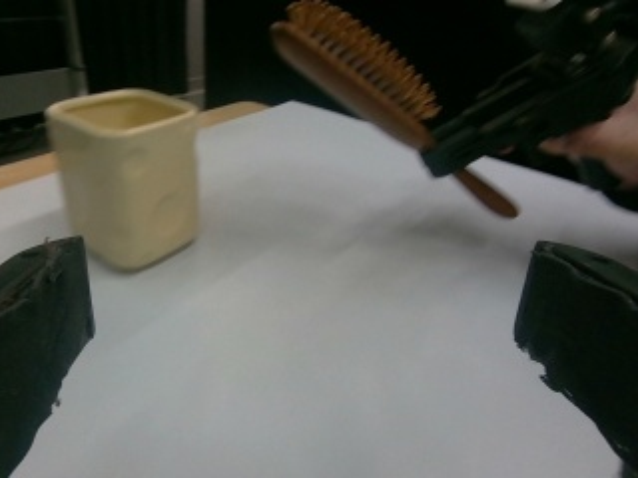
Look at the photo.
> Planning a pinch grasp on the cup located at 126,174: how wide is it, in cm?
about 9.6cm
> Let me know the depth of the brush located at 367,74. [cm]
about 29.3cm
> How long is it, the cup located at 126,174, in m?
about 0.140m
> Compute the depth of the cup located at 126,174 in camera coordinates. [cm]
about 27.5cm
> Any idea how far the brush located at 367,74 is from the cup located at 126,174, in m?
about 0.174m
